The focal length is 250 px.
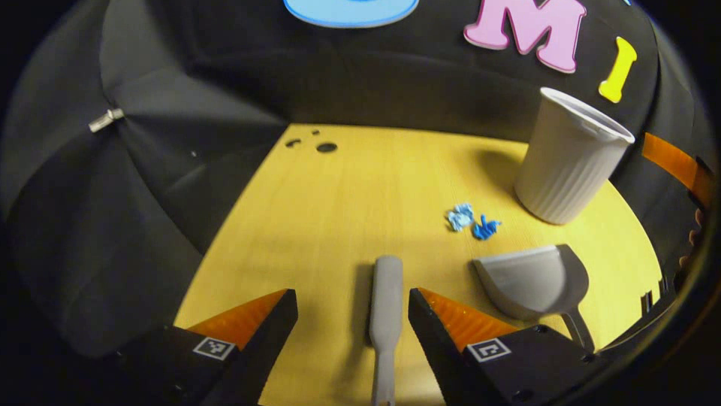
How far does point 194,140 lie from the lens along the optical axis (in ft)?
1.641

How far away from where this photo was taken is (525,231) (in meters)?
0.377

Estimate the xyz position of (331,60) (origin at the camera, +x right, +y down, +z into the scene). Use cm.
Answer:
(-6.3, -36.0, 44.7)

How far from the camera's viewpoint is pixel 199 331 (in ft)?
0.262

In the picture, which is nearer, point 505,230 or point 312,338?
point 312,338

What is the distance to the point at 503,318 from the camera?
25.6 centimetres

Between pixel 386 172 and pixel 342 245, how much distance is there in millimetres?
218

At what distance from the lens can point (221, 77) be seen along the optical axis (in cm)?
46.2

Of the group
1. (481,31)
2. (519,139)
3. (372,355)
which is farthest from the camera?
(519,139)

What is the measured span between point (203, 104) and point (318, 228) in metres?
0.478

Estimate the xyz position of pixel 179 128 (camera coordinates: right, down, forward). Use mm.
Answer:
(-454, -200, 450)

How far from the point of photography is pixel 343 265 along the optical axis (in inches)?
12.97

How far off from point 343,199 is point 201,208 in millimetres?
454

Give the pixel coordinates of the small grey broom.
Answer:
[385,319]

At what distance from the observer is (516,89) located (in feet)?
1.456

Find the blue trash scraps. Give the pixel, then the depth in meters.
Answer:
(486, 231), 0.360 meters

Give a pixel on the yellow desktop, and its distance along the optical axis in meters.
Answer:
[355, 195], 0.440 meters

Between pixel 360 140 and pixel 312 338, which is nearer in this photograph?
pixel 312 338

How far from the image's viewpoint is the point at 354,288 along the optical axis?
30.1 cm

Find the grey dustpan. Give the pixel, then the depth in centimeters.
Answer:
[535,280], 27.0 centimeters

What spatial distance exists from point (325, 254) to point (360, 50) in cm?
47.4
